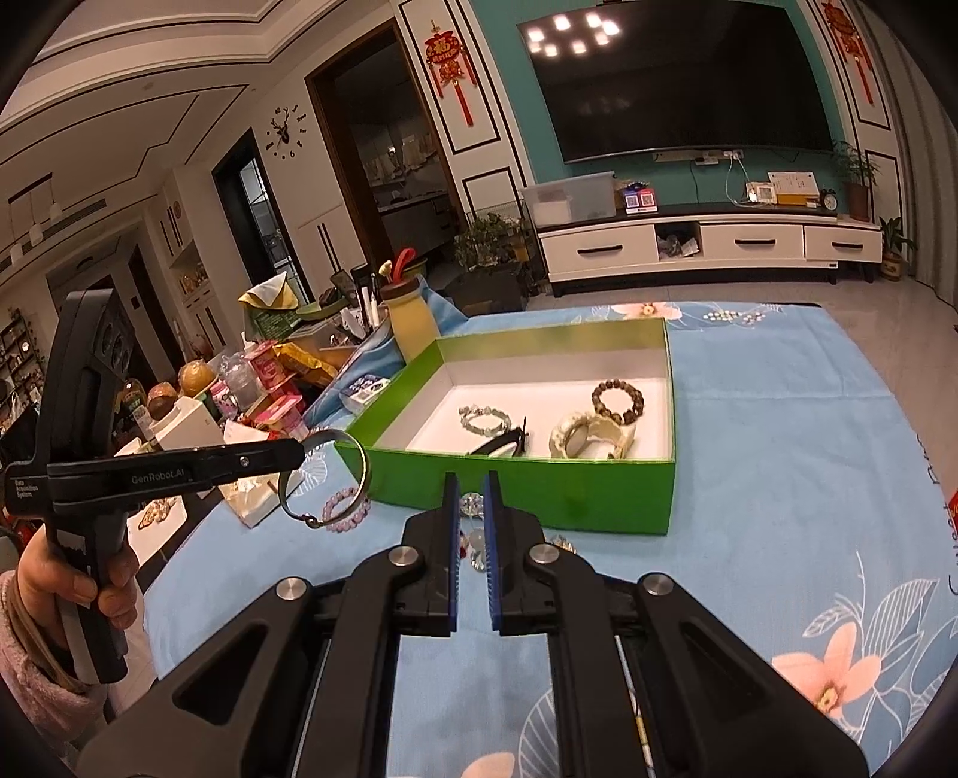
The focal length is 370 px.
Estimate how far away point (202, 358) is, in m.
3.409
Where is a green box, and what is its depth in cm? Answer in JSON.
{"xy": [546, 371], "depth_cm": 41.8}
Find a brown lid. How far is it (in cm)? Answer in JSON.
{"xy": [394, 290], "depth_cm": 51.7}
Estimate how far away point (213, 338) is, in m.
3.468
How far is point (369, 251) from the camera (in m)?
2.631
